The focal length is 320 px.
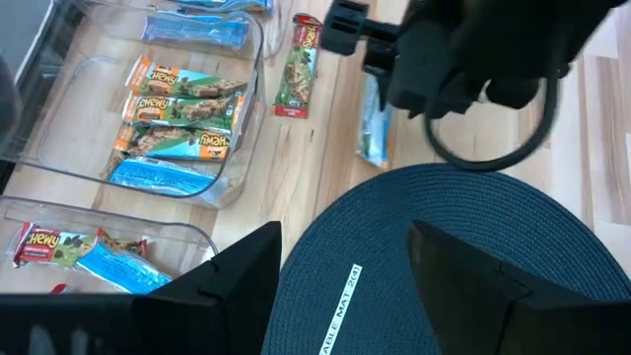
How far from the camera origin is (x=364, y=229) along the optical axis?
33.1 cm

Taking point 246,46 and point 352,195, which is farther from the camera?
point 246,46

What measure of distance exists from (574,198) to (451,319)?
14.50 inches

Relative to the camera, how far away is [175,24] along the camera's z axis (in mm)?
376

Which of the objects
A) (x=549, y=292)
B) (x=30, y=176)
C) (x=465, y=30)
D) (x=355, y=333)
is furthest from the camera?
(x=30, y=176)

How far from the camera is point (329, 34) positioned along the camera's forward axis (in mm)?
262

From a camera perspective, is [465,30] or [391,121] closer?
[465,30]

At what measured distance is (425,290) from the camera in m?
0.091

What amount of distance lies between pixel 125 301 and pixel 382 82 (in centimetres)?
29.3

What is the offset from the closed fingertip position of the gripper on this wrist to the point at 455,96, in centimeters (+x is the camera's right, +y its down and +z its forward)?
(8.2, -7.6, 10.4)

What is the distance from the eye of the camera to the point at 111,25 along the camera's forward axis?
0.392 meters

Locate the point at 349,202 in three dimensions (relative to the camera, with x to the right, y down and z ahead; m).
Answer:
(0.034, 0.023, 0.338)

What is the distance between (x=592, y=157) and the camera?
14.23 inches

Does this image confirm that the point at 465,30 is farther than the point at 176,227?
No

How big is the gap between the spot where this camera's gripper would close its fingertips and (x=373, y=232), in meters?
0.228

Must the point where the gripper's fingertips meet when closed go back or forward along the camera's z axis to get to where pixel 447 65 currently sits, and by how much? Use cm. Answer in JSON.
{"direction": "forward", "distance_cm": 9.6}

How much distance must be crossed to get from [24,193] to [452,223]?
453mm

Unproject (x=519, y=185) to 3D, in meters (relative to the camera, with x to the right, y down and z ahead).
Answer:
(0.221, 0.005, 0.347)

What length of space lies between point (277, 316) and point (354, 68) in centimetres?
29.0

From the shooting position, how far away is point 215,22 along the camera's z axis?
0.371m

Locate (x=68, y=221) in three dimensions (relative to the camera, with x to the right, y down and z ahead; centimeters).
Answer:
(-25.8, 4.2, 32.7)

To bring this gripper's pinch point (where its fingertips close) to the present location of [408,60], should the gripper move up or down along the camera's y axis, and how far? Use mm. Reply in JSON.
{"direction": "up", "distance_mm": 99}

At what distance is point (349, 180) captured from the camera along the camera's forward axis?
34.7cm

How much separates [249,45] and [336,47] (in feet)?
0.525

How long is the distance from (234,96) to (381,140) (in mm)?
164

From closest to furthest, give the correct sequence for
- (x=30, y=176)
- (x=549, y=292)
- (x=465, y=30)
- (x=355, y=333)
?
(x=549, y=292) → (x=465, y=30) → (x=355, y=333) → (x=30, y=176)

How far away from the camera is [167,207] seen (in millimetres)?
334
